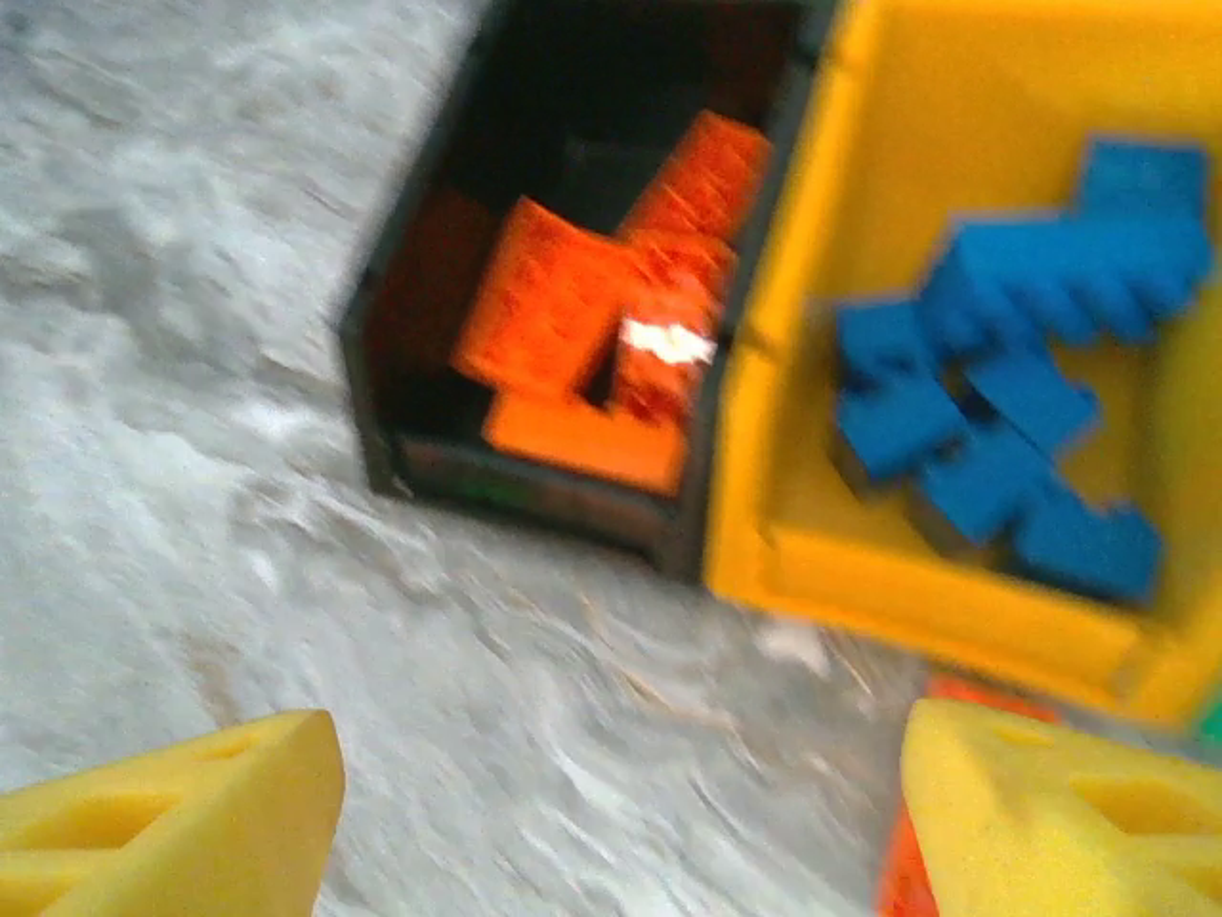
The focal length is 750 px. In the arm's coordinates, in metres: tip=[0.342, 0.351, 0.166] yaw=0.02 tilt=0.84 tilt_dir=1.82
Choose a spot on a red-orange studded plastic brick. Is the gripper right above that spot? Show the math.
Red-orange studded plastic brick: pixel (545, 314)
Where the gripper would land: (744, 745)
Error right in the picture ≈ -0.051 m
Error up in the picture ≈ 0.138 m
Picture right, in the arm's axes = (cos(yaw), sin(yaw)) = (cos(0.02), sin(0.02)) = (1.000, 0.020)
Picture up, in the arm's axes = (-sin(yaw), cos(yaw)) = (-0.020, 1.000)
Move = error right · picture right + error up · picture up = -0.051 · (1.000, 0.020) + 0.138 · (-0.020, 1.000) = (-0.054, 0.137) m
New position = tip + move = (0.342, 0.351) + (-0.054, 0.137) = (0.288, 0.488) m
Length of the move = √((-0.054)² + 0.137²) = 0.147 m
Lined up (within 0.02 m)? 0.147 ≥ 0.02, so no
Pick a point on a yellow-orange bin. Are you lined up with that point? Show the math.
Yellow-orange bin: pixel (951, 106)
Where the gripper would land: (744, 745)
Error right in the picture ≈ 0.086 m
Error up in the picture ≈ 0.185 m
Picture right, in the arm's axes = (cos(yaw), sin(yaw)) = (cos(0.02), sin(0.02)) = (1.000, 0.020)
Picture up, in the arm's axes = (-sin(yaw), cos(yaw)) = (-0.020, 1.000)
Move = error right · picture right + error up · picture up = 0.086 · (1.000, 0.020) + 0.185 · (-0.020, 1.000) = (0.082, 0.187) m
New position = tip + move = (0.342, 0.351) + (0.082, 0.187) = (0.424, 0.538) m
Length of the move = √(0.082² + 0.187²) = 0.204 m
Lined up (within 0.02 m)? 0.204 ≥ 0.02, so no
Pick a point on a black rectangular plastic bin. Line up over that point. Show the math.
Black rectangular plastic bin: pixel (575, 94)
Where the gripper would land: (744, 745)
Error right in the picture ≈ -0.039 m
Error up in the picture ≈ 0.233 m
Picture right, in the arm's axes = (cos(yaw), sin(yaw)) = (cos(0.02), sin(0.02)) = (1.000, 0.020)
Picture up, in the arm's axes = (-sin(yaw), cos(yaw)) = (-0.020, 1.000)
Move = error right · picture right + error up · picture up = -0.039 · (1.000, 0.020) + 0.233 · (-0.020, 1.000) = (-0.044, 0.232) m
New position = tip + move = (0.342, 0.351) + (-0.044, 0.232) = (0.298, 0.583) m
Length of the move = √((-0.044)² + 0.232²) = 0.236 m
Lined up before moving (within 0.02 m)? 0.236 ≥ 0.02, so no
